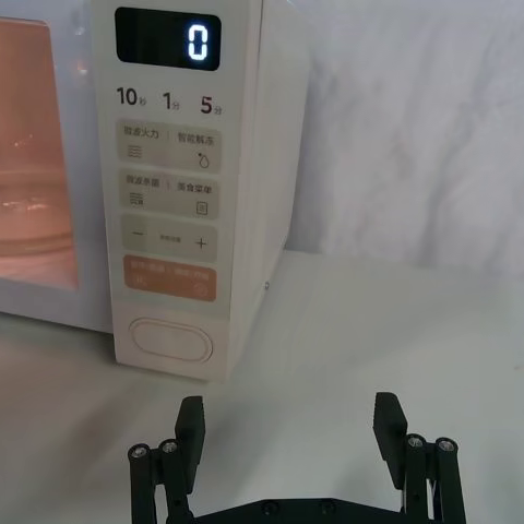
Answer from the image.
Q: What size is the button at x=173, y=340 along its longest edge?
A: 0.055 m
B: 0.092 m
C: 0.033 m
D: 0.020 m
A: A
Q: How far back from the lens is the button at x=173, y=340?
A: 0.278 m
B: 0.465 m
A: A
